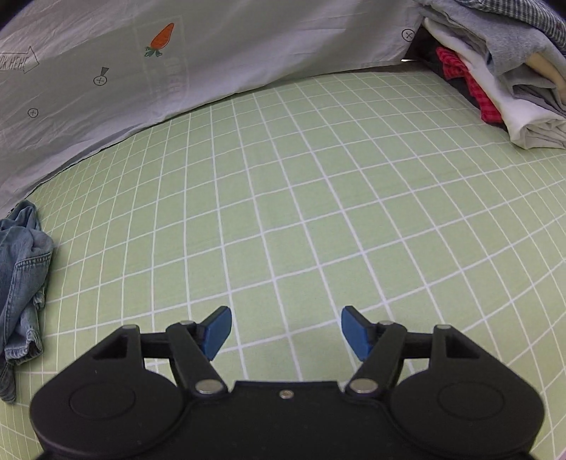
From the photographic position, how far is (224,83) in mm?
386

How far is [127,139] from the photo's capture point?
0.389 m

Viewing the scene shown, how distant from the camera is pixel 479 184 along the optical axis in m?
0.232

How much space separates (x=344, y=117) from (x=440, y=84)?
254mm

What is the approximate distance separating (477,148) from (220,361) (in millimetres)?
373

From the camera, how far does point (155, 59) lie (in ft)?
1.044

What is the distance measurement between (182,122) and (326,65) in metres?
0.271

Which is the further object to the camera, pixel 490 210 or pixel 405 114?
pixel 405 114

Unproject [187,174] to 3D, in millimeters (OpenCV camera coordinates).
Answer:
(-124, -85, 295)

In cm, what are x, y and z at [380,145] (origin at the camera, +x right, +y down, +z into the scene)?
(10.5, -11.5, 27.9)

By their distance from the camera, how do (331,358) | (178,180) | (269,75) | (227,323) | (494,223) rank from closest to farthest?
(227,323), (331,358), (494,223), (178,180), (269,75)

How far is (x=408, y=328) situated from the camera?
0.171m

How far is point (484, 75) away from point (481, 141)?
111 mm

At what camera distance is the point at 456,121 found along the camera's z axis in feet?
0.978

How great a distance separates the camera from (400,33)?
0.333 metres

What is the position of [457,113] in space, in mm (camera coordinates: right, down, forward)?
(261, -204, 310)

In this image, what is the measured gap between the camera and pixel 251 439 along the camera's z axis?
0.130 ft

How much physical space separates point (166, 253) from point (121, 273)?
5.7cm

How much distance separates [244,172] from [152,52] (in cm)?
29.5

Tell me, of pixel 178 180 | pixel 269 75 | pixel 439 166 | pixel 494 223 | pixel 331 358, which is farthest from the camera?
pixel 269 75

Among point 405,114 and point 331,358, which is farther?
point 405,114

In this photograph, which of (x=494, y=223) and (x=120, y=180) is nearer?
(x=494, y=223)

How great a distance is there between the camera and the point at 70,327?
0.666ft
